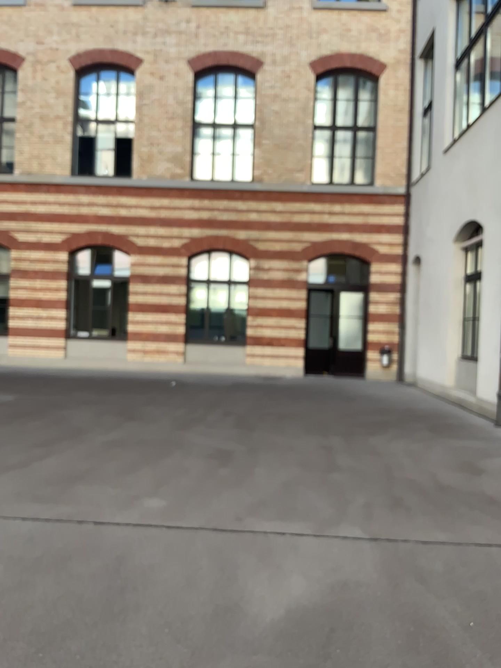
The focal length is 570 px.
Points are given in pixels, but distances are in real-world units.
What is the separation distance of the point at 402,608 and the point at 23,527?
2.27 metres

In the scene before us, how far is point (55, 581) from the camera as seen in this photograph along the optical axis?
2.84 metres

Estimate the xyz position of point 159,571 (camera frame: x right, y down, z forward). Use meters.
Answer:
(-0.49, 1.27, 2.99)

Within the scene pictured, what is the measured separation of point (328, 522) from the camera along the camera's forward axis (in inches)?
152

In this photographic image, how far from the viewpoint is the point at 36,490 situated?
13.5 ft

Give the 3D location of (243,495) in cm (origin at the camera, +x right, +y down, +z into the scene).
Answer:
(-7, 125, 433)

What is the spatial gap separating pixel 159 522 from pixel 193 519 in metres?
0.23

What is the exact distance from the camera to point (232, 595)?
2.79 m

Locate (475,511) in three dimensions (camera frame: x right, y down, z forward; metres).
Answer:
(1.65, 1.33, 4.19)

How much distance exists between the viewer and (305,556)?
329 centimetres

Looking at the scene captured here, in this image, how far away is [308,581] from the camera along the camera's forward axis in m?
2.96

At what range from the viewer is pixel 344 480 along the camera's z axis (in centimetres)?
481

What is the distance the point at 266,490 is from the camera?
4473 millimetres

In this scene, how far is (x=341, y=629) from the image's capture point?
8.32 feet
